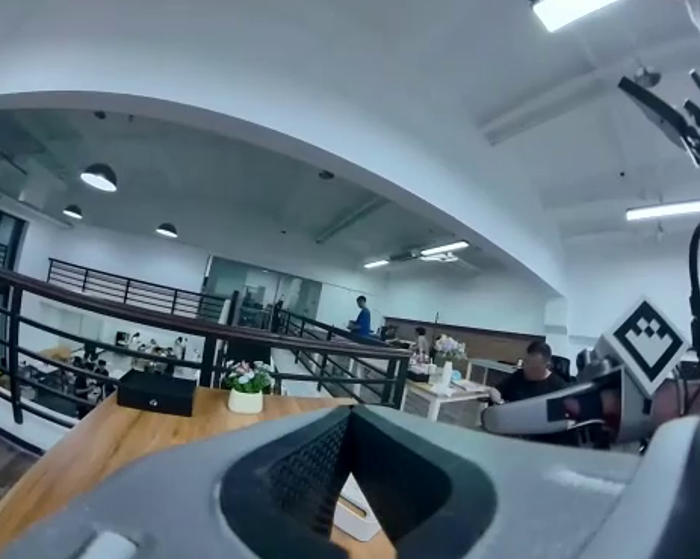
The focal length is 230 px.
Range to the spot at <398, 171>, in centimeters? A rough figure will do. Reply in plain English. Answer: The spot at <398, 171> appears at a camera distance of 162cm.
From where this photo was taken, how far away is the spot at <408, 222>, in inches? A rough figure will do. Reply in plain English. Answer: From where the picture was taken, the spot at <408, 222> is about 195in away.
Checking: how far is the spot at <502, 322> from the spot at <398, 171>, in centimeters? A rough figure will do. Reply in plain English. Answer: Measured in 3D, the distance from the spot at <502, 322> to the spot at <398, 171> is 430cm.
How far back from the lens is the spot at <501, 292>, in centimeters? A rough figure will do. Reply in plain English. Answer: In camera coordinates, the spot at <501, 292> has a depth of 448cm.
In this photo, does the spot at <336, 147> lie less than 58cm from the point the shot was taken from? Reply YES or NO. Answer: NO
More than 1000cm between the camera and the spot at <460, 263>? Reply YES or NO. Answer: NO
